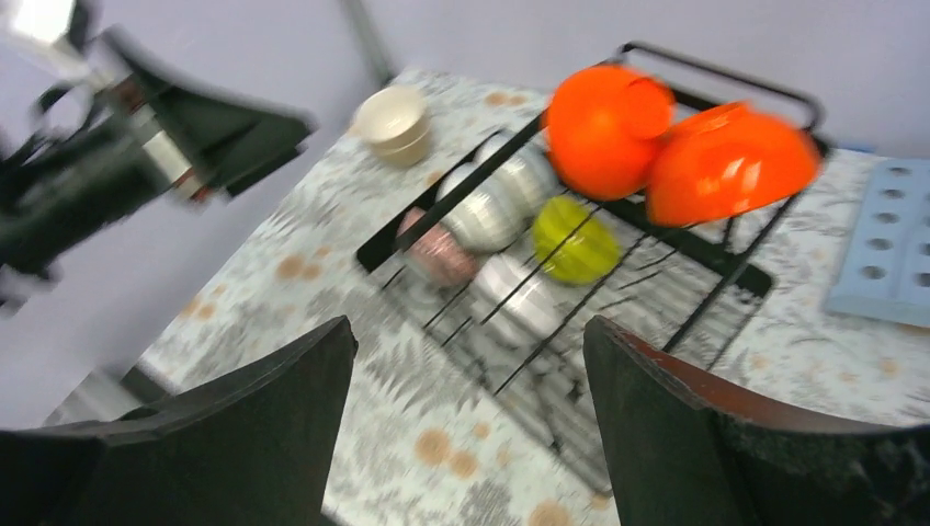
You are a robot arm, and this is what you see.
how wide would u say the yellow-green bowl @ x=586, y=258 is 0.097 m
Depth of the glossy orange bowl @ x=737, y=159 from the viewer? 0.302 m
